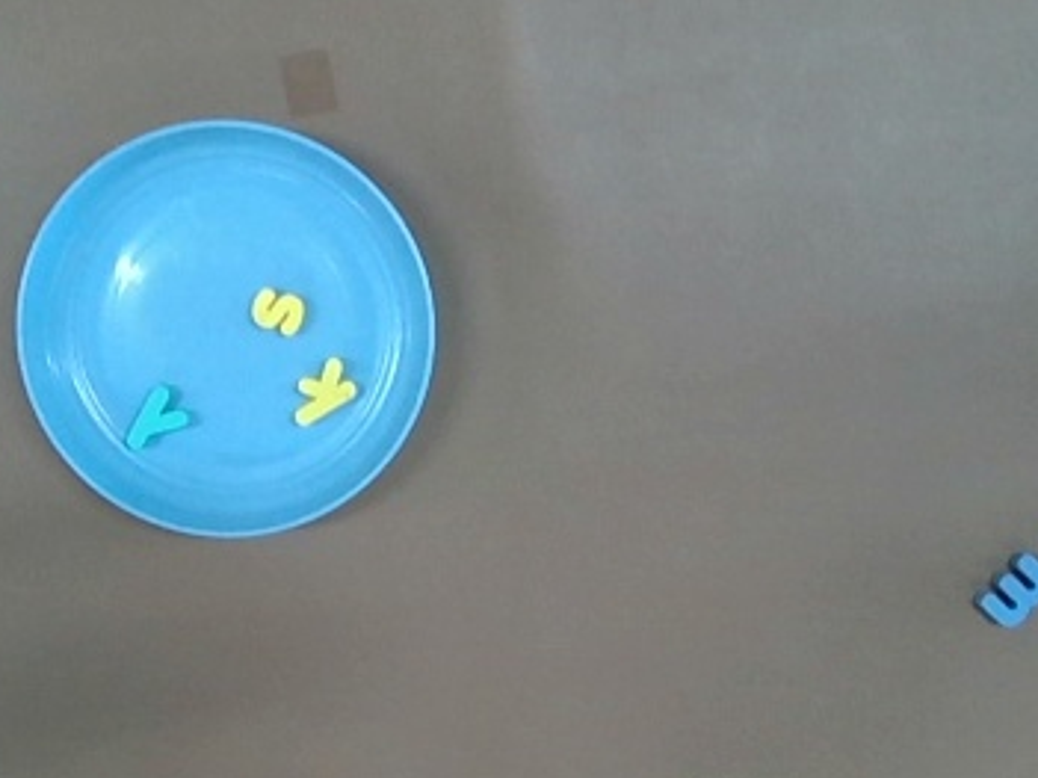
The blue plate at pixel (170,356) is approximately 20 cm in width.
Looking through the camera, the blue plate at pixel (170,356) is about 56 cm away.
